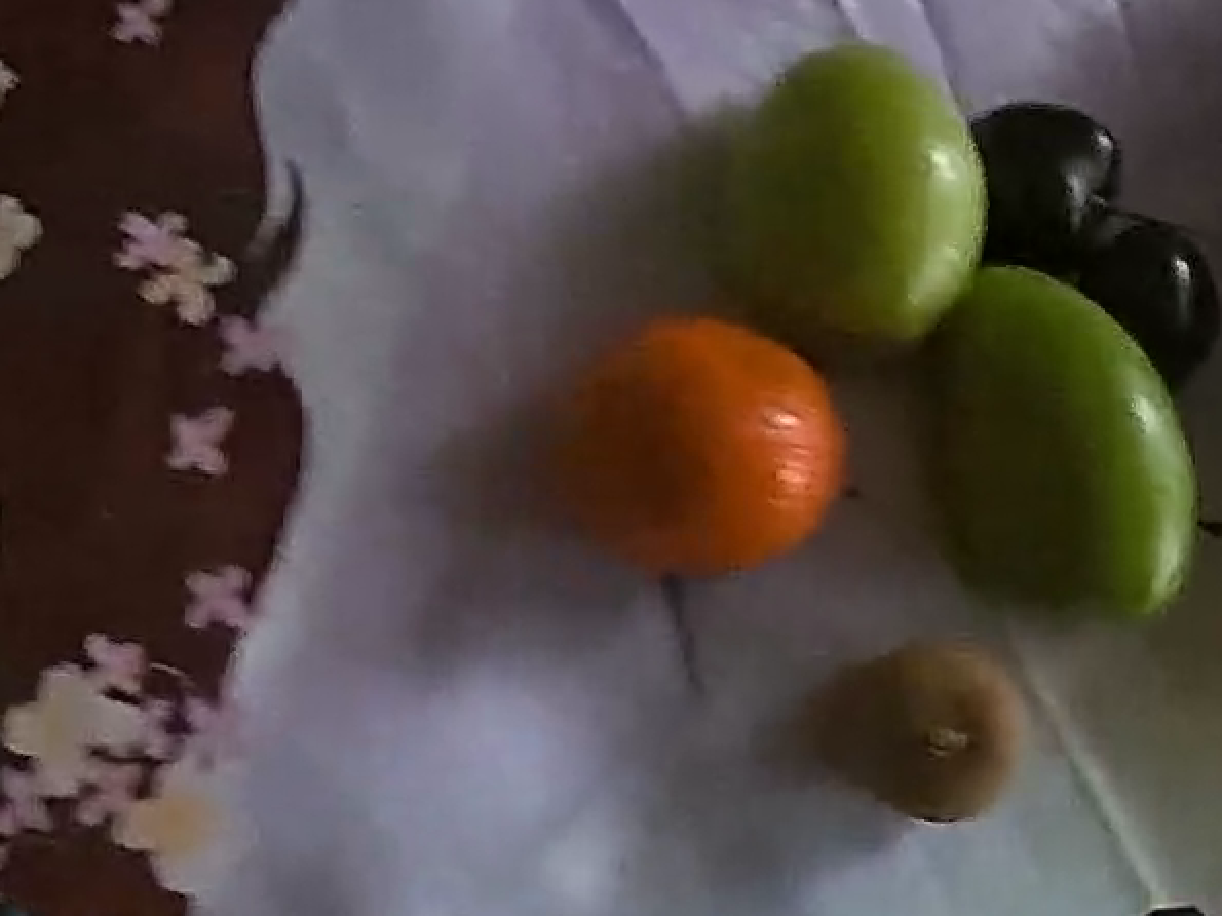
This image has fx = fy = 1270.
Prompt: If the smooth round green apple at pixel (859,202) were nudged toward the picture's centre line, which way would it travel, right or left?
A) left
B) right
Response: A

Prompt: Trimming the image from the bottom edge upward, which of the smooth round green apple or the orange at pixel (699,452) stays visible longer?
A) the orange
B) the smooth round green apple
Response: B

